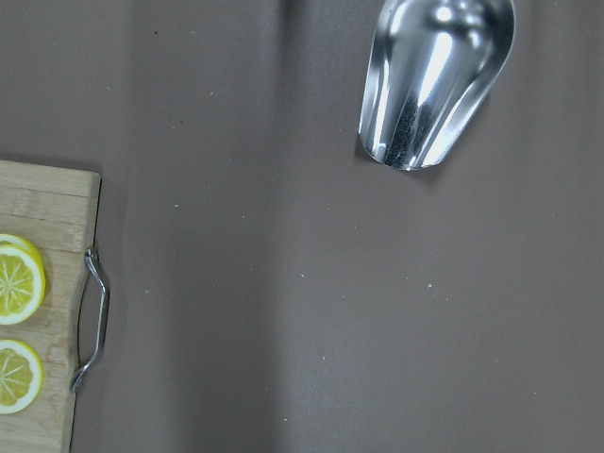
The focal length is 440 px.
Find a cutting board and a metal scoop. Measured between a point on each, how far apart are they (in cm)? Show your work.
Cutting board: pixel (47, 209), depth ~ 34.5 cm
Metal scoop: pixel (433, 84), depth ~ 32.9 cm
Offset in the image plane ~ 31.5 cm
Depth offset = 34.5 - 32.9 = 1.6 cm
Distance = sqrt(offset in the image plane**2 + depth offset**2) = sqrt(31.5**2 + 1.6**2) = 31.5 cm
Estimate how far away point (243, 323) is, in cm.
35.9
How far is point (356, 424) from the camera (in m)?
0.357
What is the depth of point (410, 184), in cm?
35.4
